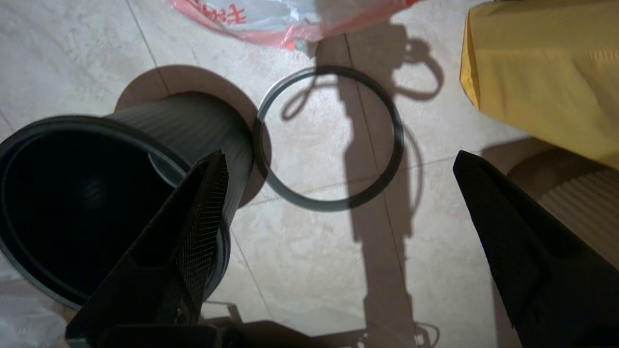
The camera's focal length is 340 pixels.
> Please identify which of the surface at (484,70) and the surface at (214,95) is nearest the camera.
(1) the surface at (214,95)
(2) the surface at (484,70)
2
> Which of the surface at (310,131) or the surface at (1,250) is the shorter distance from the camera?
(1) the surface at (310,131)
(2) the surface at (1,250)
2
> Estimate the camera's range to the surface at (294,227).
(1) 0.657 m
(2) 1.061 m
1
